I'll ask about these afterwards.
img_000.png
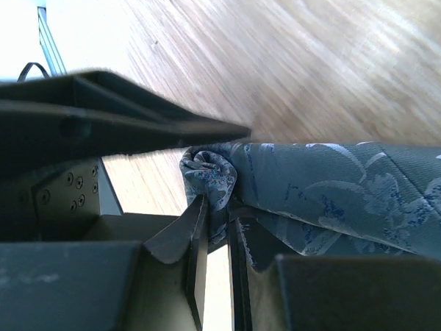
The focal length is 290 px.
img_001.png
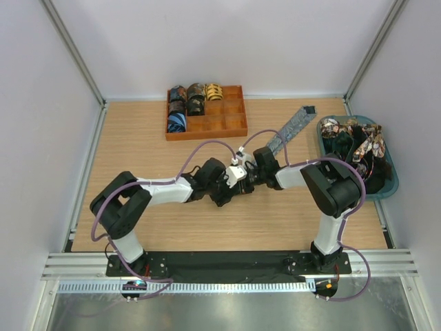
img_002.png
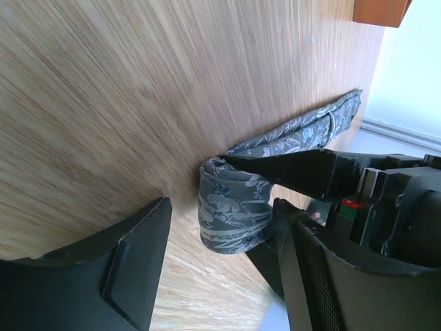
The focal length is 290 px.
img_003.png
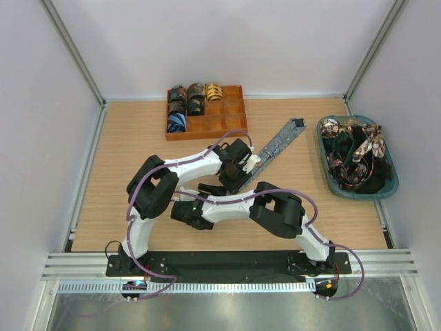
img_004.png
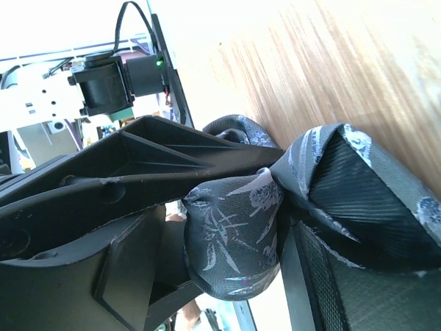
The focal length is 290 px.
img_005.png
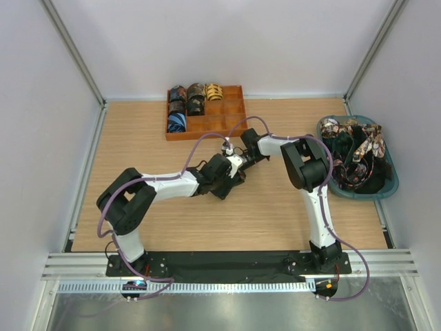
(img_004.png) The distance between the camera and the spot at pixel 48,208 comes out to 93 millimetres.
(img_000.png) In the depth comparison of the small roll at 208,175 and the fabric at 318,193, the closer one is the fabric.
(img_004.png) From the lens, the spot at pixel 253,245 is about 110 millimetres away.
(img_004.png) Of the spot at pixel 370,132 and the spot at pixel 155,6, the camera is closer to the spot at pixel 370,132.
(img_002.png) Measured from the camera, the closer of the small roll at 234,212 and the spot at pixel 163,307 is the small roll at 234,212.
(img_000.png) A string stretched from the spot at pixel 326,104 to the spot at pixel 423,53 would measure 33 millimetres.
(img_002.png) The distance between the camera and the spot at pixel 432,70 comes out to 583 millimetres.
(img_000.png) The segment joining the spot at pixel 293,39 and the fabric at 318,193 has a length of 62 millimetres.
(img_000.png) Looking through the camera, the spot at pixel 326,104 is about 107 millimetres away.
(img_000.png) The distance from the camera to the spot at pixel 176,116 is 130 millimetres.
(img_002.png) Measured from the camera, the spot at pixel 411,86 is 639 millimetres away.
